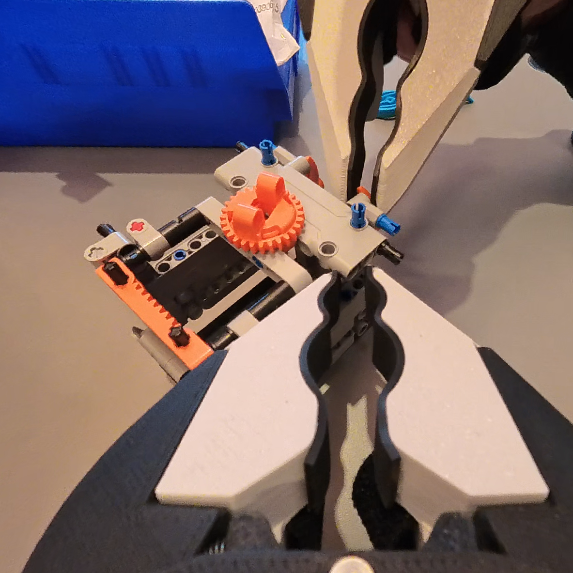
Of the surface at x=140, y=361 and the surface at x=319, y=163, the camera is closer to the surface at x=140, y=361.
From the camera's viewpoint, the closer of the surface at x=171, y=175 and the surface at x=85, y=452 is the surface at x=85, y=452.
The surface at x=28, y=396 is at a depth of 9 inches.
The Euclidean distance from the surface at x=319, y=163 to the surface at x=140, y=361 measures 7 inches.
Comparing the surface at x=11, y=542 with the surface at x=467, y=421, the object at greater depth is the surface at x=11, y=542.
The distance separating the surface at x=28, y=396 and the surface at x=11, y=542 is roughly 3 inches.
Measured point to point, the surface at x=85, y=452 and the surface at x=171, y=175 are 8 inches apart.
